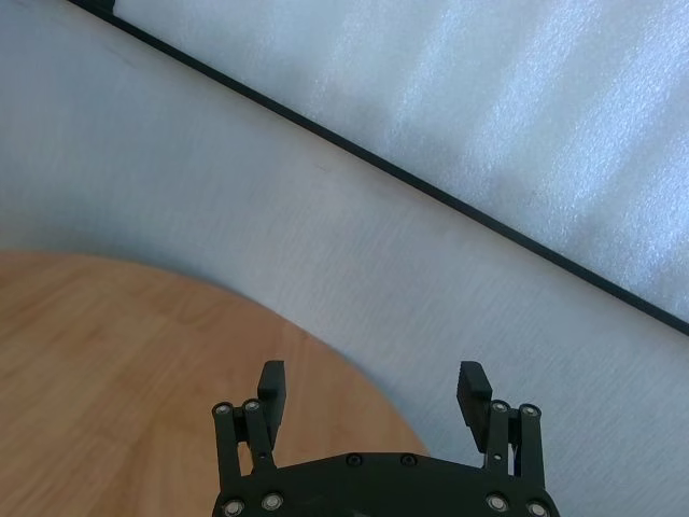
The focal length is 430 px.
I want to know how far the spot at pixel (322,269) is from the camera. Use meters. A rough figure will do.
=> 0.55 m
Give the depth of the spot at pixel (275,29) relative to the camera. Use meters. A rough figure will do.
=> 0.48 m
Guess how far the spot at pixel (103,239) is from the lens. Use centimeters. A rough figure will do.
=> 63 cm
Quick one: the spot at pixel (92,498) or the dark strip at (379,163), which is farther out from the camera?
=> the dark strip at (379,163)
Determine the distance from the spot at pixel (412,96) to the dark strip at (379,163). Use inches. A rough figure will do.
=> 3 in
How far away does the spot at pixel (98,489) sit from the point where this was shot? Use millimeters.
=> 276 mm
